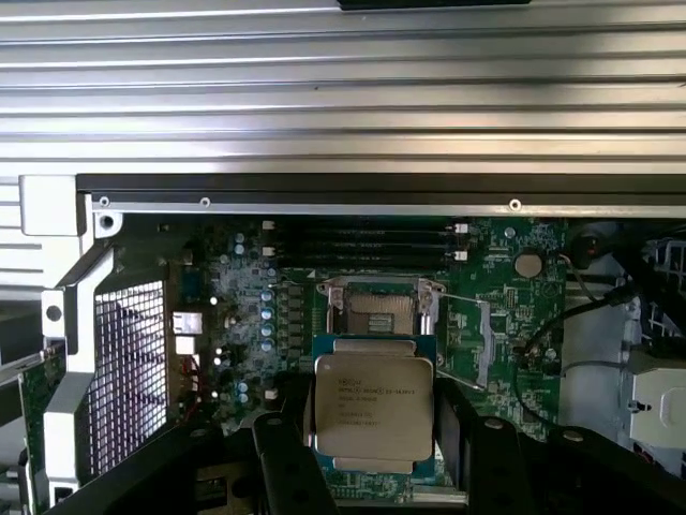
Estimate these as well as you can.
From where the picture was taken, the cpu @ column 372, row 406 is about 14 cm away.
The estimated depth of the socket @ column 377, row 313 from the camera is 34 cm.
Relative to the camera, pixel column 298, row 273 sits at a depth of 35 cm.
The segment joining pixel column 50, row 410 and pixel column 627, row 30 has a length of 47 cm.
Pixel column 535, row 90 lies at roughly 34 cm from the camera.
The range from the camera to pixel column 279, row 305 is 35 cm.
